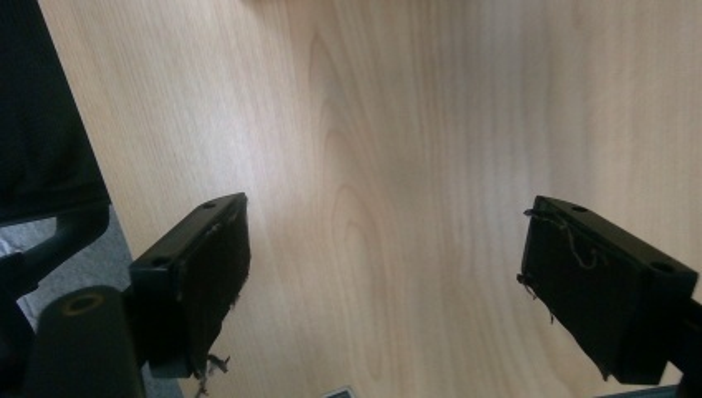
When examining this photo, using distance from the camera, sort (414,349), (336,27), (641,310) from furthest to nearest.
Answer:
(414,349)
(336,27)
(641,310)

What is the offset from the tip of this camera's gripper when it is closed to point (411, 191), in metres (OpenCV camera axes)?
(0.024, -0.010, 0.085)

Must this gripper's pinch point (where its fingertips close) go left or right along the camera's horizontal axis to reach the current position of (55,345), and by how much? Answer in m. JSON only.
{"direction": "left", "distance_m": 0.052}

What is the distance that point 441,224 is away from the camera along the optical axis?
202mm

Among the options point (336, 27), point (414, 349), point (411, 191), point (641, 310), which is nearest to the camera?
point (641, 310)

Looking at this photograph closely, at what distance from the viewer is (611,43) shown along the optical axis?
0.588 ft

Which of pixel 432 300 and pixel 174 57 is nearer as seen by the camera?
pixel 174 57

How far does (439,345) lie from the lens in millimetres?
223

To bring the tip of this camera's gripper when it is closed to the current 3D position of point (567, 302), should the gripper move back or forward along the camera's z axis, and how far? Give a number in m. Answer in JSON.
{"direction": "back", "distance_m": 0.030}

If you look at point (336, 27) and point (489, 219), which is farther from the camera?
point (489, 219)

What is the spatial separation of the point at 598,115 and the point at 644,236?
3.11 inches

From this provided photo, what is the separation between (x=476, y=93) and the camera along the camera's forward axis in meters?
0.184

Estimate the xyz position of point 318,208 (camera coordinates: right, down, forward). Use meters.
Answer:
(-0.017, 0.005, 0.198)

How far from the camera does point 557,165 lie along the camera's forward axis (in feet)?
0.639

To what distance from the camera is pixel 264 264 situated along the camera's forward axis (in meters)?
0.205

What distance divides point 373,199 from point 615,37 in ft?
0.479

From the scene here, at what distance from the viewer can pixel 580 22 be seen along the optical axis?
0.579ft

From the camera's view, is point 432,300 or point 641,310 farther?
point 432,300

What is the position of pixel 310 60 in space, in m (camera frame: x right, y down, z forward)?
(-0.020, -0.068, 0.178)

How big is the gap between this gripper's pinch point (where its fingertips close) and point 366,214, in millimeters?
87

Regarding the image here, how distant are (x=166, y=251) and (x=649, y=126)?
23.5 cm

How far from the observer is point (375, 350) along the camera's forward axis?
0.727ft

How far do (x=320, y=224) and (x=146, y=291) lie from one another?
0.138 metres

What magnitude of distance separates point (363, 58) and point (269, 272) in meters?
0.127

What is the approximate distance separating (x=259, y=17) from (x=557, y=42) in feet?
0.484

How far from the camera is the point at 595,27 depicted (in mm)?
177

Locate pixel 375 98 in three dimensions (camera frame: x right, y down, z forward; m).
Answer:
(0.013, -0.051, 0.184)
